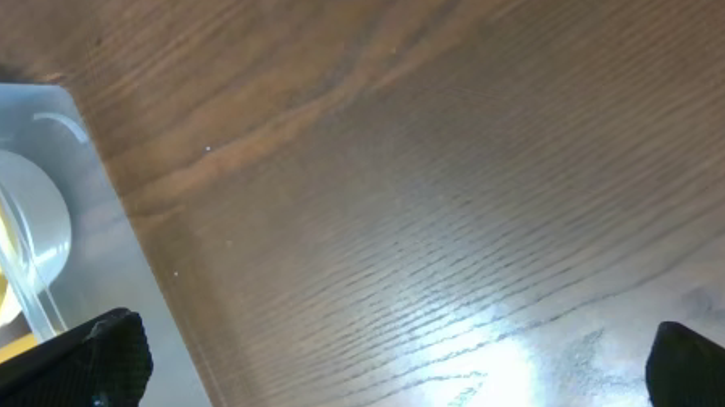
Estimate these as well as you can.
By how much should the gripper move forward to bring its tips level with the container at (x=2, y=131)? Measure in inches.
7.0 inches
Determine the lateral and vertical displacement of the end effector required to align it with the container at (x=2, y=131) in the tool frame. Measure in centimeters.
20.2 centimeters to the left / 2.3 centimeters down
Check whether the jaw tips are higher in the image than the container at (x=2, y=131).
no
